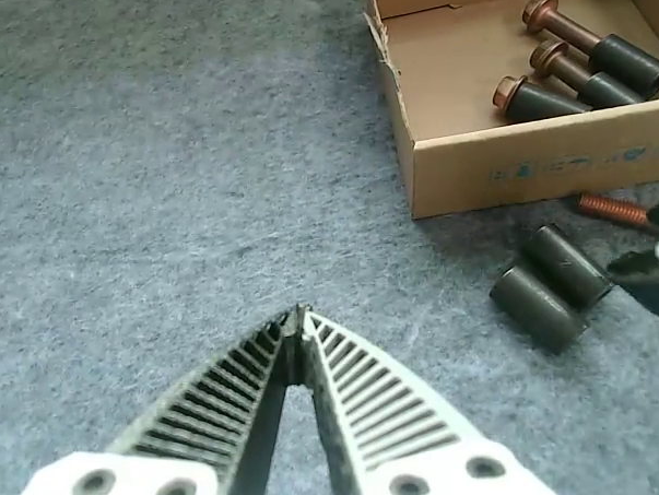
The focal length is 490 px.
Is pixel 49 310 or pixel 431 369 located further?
pixel 49 310

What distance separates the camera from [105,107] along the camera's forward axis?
1.003ft

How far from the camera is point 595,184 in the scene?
217 millimetres

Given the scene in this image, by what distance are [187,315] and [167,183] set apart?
8.1cm

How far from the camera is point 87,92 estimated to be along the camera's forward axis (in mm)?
316

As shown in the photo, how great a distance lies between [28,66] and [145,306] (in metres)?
0.225

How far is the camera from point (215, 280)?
0.760 ft

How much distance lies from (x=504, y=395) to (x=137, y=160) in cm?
22.3

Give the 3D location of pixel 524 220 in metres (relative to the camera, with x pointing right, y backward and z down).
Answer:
(0.087, -0.221, -0.012)

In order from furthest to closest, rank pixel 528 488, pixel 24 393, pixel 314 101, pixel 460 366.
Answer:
pixel 314 101 → pixel 24 393 → pixel 460 366 → pixel 528 488

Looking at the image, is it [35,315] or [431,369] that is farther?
[35,315]

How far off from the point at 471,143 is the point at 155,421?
0.147m

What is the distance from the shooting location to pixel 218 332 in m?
0.218

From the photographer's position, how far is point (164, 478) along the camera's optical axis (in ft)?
0.239

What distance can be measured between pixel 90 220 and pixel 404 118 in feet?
0.572

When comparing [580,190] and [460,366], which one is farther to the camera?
[580,190]

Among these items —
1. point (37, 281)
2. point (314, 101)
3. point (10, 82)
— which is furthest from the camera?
point (10, 82)

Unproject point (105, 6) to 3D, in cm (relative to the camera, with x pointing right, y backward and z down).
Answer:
(-16.5, -36.2, -17.7)

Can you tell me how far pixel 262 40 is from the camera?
313mm

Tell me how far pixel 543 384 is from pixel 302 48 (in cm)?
23.1

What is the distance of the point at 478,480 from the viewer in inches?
2.88

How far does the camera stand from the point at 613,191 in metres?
0.222

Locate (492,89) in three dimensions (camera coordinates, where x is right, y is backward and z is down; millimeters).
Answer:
(86, -260, -84)
